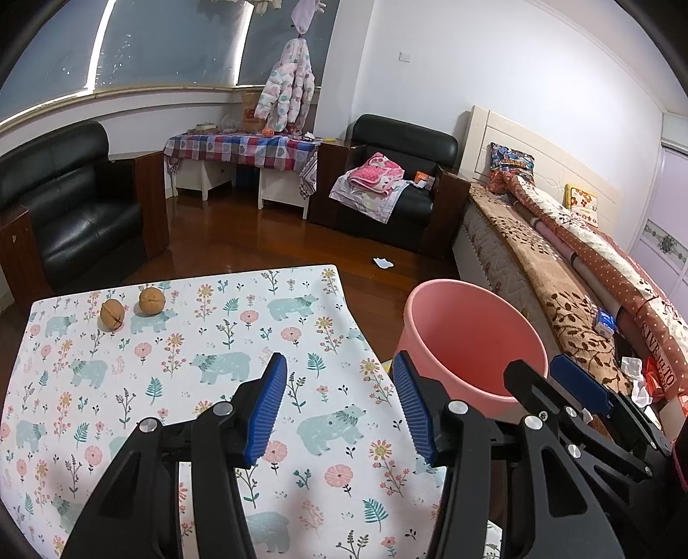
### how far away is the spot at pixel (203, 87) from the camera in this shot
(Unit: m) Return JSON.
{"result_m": 1.505}

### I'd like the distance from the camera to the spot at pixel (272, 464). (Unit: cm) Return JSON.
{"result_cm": 17.9}

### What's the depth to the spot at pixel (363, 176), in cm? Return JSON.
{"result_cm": 138.3}

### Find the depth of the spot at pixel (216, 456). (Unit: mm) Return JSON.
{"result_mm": 54}

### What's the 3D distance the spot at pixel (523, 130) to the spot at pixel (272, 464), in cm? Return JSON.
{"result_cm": 233.7}

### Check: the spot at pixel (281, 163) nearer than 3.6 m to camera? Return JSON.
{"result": true}

